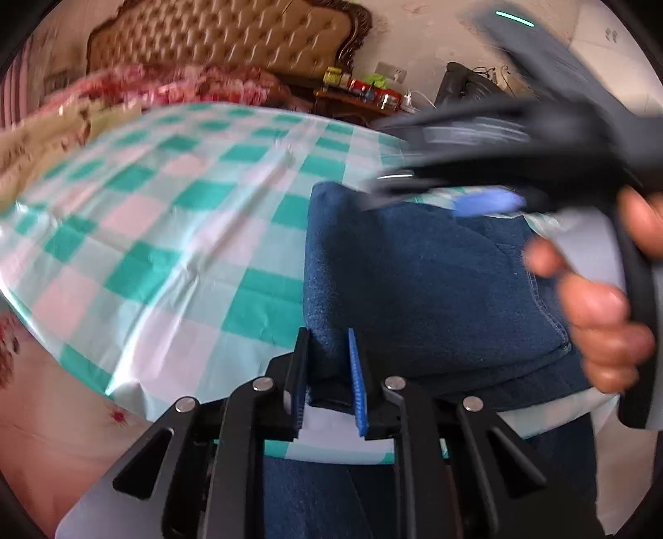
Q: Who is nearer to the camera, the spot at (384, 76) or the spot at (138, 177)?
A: The spot at (138, 177).
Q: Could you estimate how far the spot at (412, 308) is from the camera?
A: 6.9 inches.
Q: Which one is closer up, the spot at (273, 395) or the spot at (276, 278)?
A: The spot at (273, 395).
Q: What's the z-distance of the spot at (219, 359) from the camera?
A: 5.5 inches.
